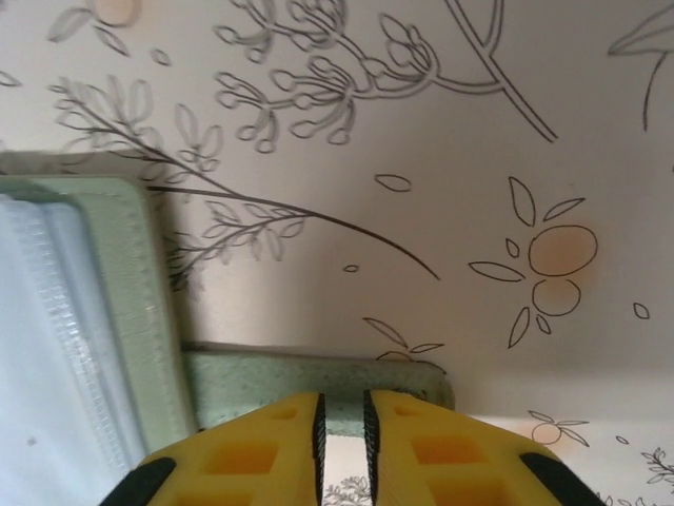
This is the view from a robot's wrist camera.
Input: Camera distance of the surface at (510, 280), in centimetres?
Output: 8.3 centimeters
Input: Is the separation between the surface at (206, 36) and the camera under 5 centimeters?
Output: nope
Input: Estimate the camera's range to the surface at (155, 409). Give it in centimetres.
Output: 9.8 centimeters
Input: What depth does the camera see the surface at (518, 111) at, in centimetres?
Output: 7.1 centimeters
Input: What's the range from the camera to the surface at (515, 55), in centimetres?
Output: 6.8 centimeters
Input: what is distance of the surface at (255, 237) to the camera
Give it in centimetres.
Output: 8.5 centimeters
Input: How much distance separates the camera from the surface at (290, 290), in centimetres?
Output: 8.9 centimeters
